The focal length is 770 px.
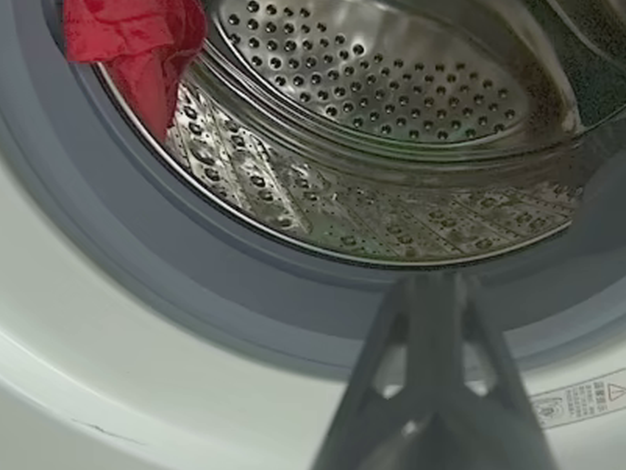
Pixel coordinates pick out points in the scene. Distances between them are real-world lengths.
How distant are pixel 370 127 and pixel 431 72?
0.080 m

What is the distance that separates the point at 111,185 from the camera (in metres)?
0.375

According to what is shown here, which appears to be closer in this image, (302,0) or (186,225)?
(186,225)

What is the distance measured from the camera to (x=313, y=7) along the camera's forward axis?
0.728m

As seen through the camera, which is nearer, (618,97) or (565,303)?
(565,303)

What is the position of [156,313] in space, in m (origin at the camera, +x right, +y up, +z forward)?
(-0.073, -0.038, 0.385)

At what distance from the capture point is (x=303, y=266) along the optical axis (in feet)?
1.383

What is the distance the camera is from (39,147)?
1.139ft

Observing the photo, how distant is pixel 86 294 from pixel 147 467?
100mm

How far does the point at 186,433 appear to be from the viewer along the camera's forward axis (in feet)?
1.388

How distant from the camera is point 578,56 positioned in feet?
2.257

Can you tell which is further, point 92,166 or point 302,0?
point 302,0

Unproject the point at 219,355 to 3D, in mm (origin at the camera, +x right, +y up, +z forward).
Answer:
(-45, -60, 396)

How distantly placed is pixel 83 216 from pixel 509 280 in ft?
0.669

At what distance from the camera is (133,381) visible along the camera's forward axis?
1.358 feet

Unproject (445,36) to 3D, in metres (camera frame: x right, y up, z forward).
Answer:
(0.125, 0.187, 0.720)

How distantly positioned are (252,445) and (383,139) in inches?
16.27

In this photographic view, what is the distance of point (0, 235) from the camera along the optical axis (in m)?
0.379

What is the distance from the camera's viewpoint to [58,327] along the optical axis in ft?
1.324

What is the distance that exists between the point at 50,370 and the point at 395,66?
0.446 meters

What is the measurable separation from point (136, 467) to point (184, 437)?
28 millimetres
